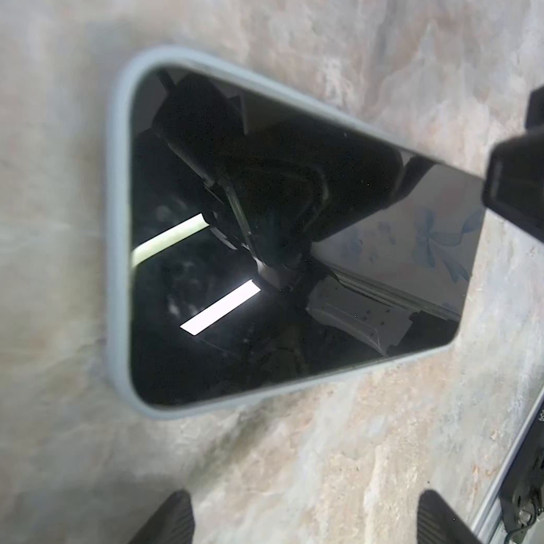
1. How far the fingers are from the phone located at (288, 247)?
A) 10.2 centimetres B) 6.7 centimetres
B
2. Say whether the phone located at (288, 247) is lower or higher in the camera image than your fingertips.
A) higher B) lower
A
